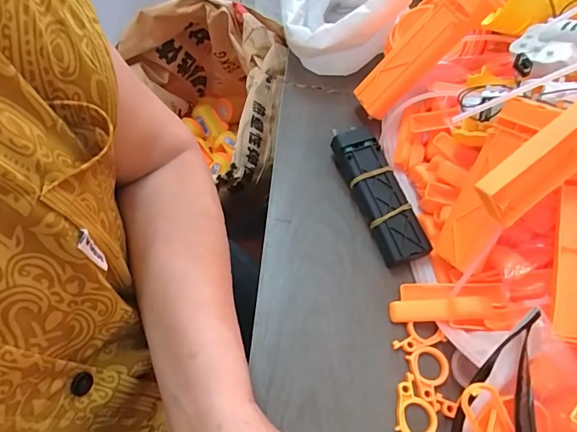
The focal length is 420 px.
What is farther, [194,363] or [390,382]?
[390,382]

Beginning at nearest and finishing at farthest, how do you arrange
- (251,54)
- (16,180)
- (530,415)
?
(16,180) < (530,415) < (251,54)

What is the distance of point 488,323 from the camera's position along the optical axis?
276 mm

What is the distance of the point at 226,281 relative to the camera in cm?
25.7

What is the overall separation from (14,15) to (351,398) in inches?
11.02

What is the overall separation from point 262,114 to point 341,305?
350 millimetres

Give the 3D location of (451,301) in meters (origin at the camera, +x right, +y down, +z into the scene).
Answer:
(0.104, 0.055, 0.281)

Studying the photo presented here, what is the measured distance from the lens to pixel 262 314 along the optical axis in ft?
0.962

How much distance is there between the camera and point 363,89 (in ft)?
1.149

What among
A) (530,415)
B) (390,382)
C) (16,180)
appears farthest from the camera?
(390,382)

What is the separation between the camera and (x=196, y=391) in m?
0.213

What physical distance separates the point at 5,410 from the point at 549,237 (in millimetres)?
323

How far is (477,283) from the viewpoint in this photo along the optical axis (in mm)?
283

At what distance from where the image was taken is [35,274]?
0.179 m

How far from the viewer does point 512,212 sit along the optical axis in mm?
245

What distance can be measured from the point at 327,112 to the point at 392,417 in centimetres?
24.4

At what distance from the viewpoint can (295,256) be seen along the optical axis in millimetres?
316

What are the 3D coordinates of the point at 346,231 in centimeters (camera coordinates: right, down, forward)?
(4.4, 1.2, 32.5)

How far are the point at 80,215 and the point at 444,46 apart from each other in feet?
0.876

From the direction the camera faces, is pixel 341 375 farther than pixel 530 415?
Yes

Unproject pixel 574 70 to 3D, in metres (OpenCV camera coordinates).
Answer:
(0.160, -0.082, 0.251)

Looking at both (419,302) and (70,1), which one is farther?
(419,302)

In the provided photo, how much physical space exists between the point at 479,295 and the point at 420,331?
45mm
